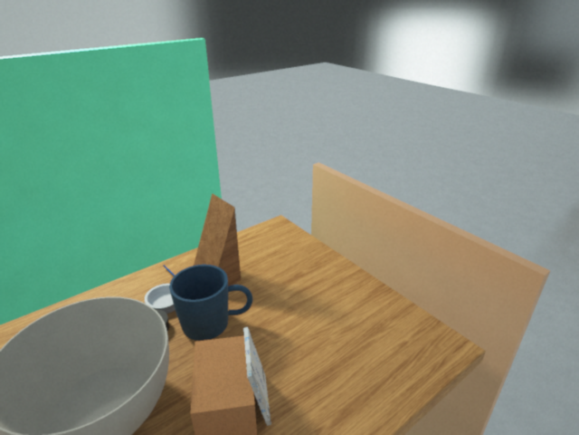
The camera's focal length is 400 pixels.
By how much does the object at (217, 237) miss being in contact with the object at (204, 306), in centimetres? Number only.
2.6
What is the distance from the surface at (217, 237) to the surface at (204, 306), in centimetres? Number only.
15.7
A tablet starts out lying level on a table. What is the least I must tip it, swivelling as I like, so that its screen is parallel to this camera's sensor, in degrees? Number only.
59
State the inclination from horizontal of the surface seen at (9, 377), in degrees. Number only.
78
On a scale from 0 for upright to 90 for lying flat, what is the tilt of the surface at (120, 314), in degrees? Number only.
9
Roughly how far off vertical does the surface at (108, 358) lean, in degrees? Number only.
37
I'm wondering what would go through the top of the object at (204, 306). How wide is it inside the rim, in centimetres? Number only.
8.4
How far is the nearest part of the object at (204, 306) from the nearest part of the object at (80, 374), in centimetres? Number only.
4.6
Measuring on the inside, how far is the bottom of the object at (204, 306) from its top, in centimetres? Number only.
8.6
